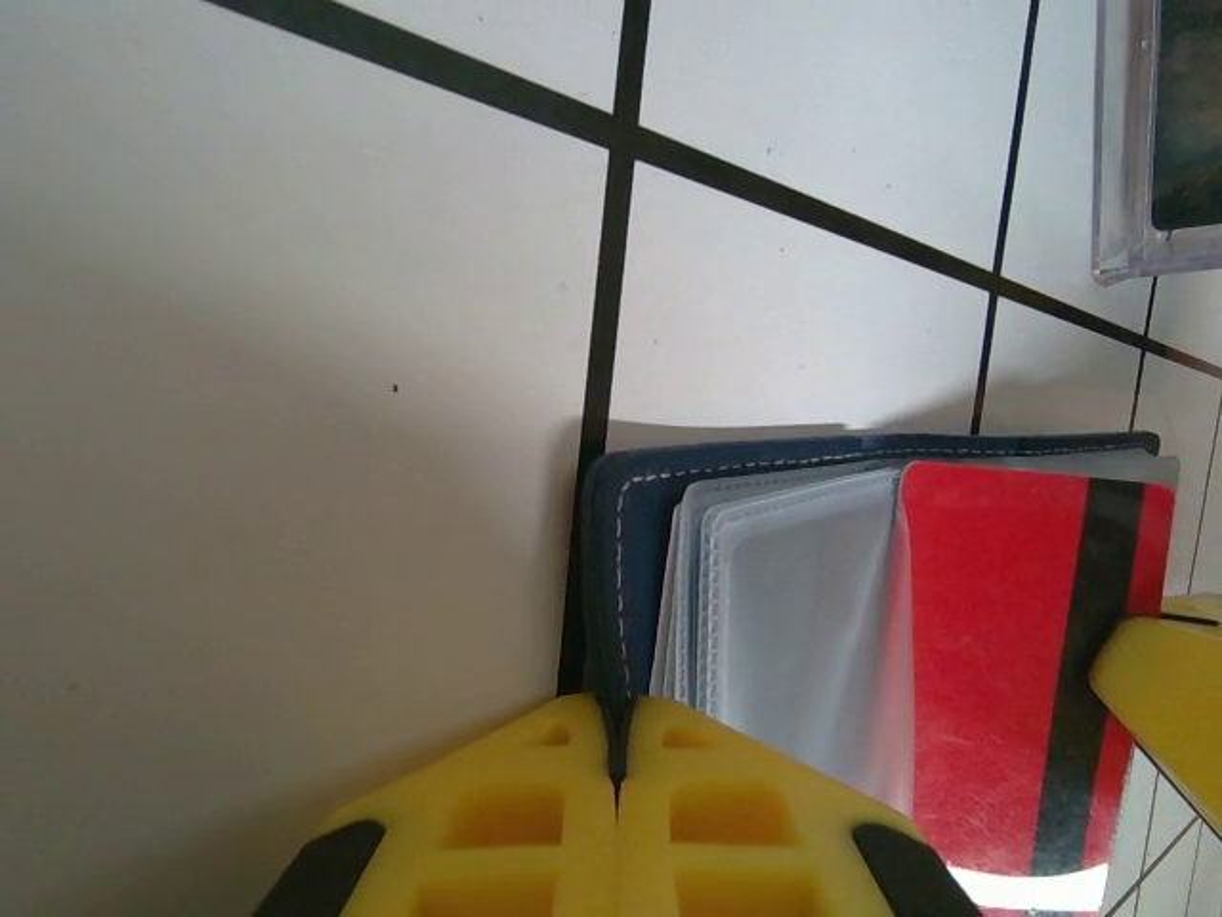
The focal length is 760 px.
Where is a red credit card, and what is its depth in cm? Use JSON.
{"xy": [1033, 562], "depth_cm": 12.8}
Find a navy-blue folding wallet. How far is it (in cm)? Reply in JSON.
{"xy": [634, 488], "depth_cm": 9.0}
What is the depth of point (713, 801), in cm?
7.1
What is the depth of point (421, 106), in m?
0.071
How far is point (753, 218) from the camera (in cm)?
10.3
